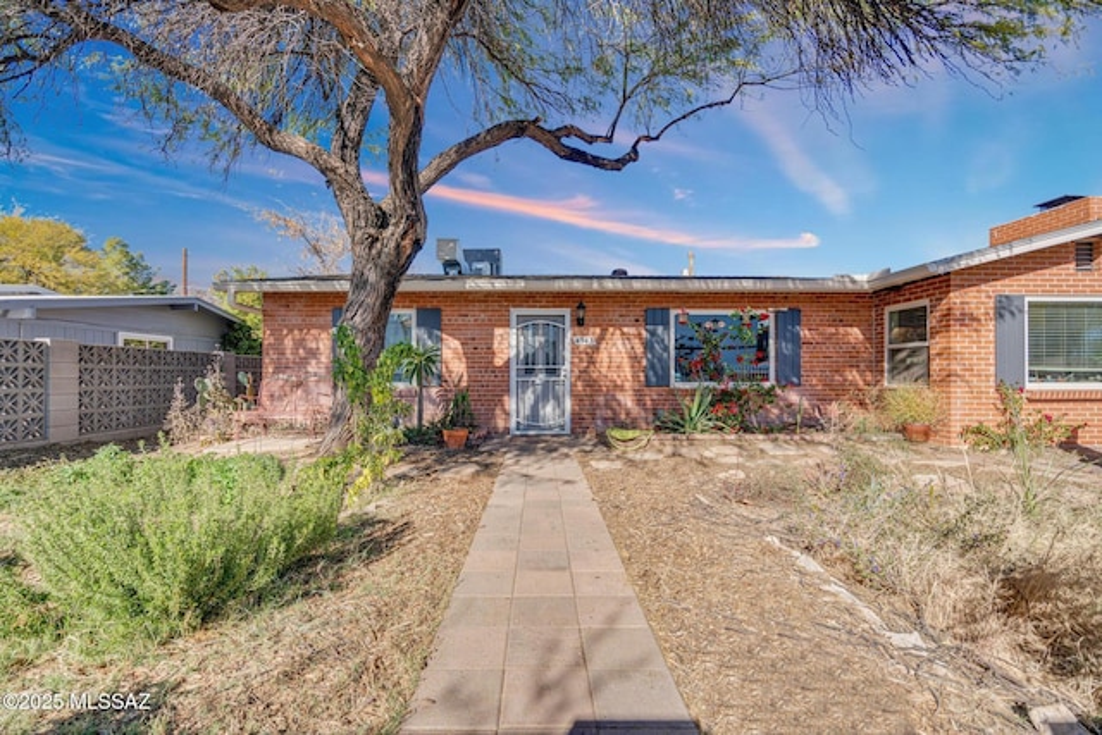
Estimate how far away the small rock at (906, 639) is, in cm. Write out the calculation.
Opposite edges: (888, 641), (924, 641)
Actual span ≈ 17.2 cm
Span in pixels = 924 - 888 = 36 px
Focal length ≈ 470 px
Distance from the camera = focal length * actual span / span in pixels = 470 * 17.2 / 36 = 224.6 cm
